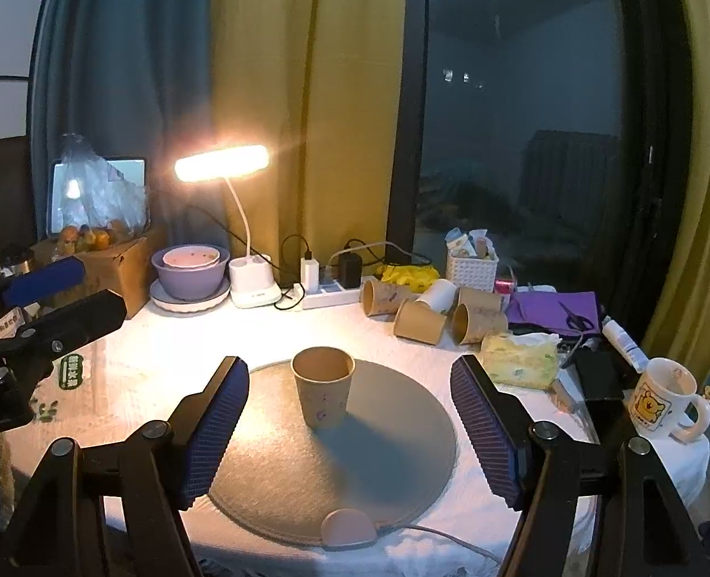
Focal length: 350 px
- closer to camera: the spot at <133, 81> or the spot at <548, 179>?
= spot at <133, 81>
- Tell me which of the spot at <352, 498> and the spot at <525, 401> is more distant from the lens.
= spot at <525, 401>
- Is the spot at <369, 109> nearer to the camera than the spot at <524, 471>, or the other way round?
= spot at <524, 471>
- Where along the depth axis is the spot at <340, 81>, counting from the camera? In inches, please. Digits only.
= 22.4
- How far is the spot at <525, 401> to the spot at <548, 179>? In inches, please. Digits only.
= 26.8
- Estimate the true distance between the spot at <524, 471> and the spot at <369, 109>. In inches, please. Digits only.
= 25.8
